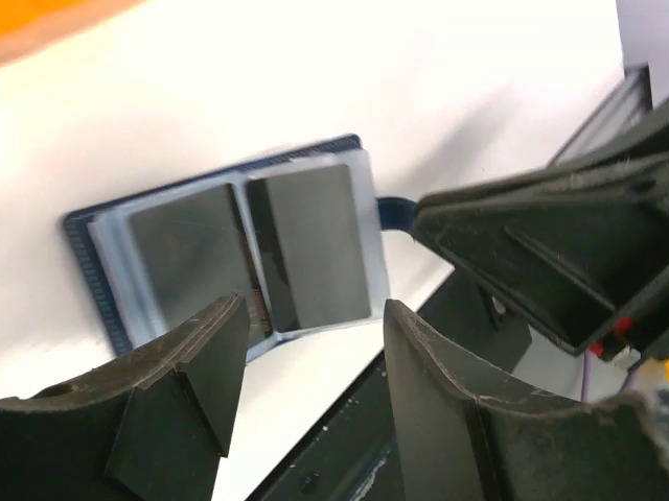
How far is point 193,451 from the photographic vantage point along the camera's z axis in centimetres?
9.2

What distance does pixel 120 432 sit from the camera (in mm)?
61

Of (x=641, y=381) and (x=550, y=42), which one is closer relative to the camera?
(x=550, y=42)

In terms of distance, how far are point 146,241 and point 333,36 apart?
158 millimetres

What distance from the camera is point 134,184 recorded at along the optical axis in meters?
0.200

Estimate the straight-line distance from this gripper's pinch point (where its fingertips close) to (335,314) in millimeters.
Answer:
103

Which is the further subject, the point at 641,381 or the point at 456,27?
the point at 641,381

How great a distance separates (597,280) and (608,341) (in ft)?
0.083

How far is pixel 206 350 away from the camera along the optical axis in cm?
10.0

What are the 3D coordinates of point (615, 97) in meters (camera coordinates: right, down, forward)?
(0.316, -0.173, 0.514)

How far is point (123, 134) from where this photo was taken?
19.6 centimetres

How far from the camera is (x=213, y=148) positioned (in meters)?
0.222

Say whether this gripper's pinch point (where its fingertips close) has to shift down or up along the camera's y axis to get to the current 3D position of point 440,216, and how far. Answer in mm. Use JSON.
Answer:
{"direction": "up", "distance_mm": 32}

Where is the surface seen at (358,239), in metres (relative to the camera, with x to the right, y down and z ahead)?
(0.012, -0.006, 0.246)

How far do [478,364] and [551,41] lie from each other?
1.389 ft

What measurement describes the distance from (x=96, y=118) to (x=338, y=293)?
142 millimetres

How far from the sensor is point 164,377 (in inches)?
3.14

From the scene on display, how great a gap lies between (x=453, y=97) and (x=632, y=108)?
352 millimetres

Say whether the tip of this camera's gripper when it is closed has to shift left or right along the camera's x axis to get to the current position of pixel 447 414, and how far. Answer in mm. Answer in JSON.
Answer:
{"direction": "right", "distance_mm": 24}

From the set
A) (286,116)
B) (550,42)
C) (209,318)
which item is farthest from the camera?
(550,42)

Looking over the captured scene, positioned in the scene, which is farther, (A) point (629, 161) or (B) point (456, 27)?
(B) point (456, 27)

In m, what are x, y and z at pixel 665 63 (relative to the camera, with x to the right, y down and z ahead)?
(0.388, -0.220, 0.535)

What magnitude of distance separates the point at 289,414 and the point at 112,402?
221 millimetres

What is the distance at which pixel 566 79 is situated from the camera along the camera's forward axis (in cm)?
43.8

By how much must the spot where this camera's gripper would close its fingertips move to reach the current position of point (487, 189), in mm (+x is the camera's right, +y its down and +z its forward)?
(71, -44, 42)

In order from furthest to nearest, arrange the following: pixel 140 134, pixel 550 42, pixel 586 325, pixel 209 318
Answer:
pixel 550 42 > pixel 140 134 > pixel 586 325 > pixel 209 318

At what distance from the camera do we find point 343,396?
0.981 feet
